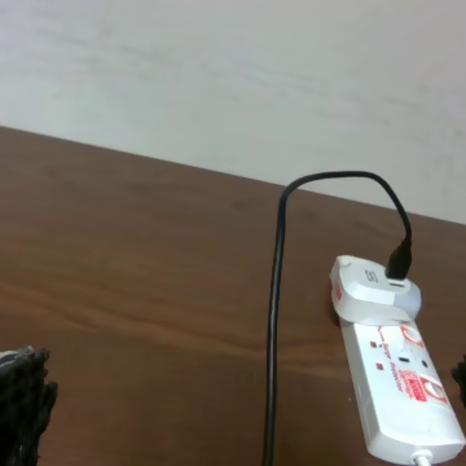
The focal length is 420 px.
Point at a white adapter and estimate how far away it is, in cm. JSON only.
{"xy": [414, 435], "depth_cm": 26.5}
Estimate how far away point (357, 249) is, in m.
0.505
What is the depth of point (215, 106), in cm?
58.6
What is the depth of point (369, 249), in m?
0.511
